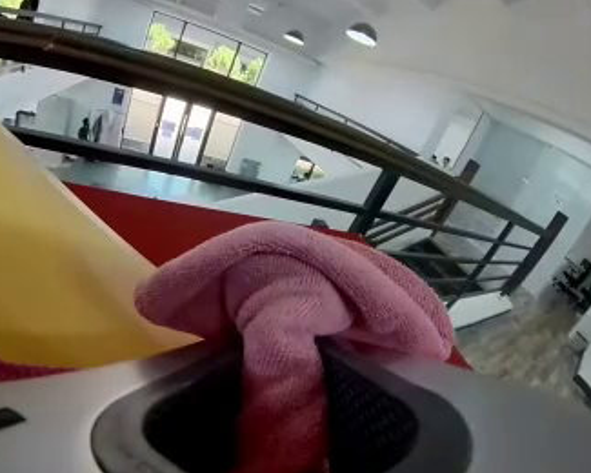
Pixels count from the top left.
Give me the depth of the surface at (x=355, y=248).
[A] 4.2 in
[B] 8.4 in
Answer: [A] 4.2 in
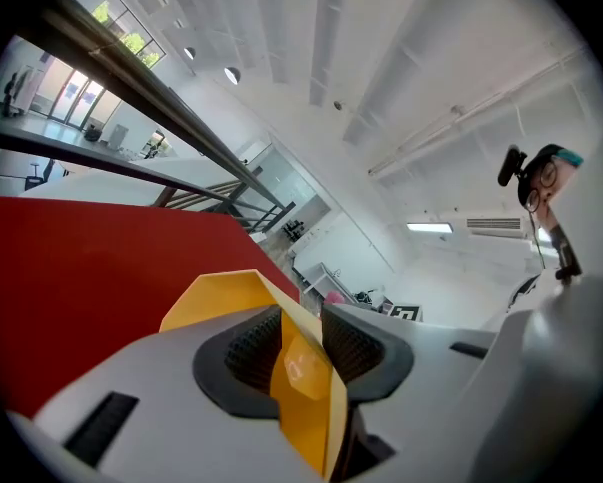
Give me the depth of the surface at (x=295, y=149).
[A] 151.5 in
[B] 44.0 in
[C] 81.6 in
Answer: [A] 151.5 in
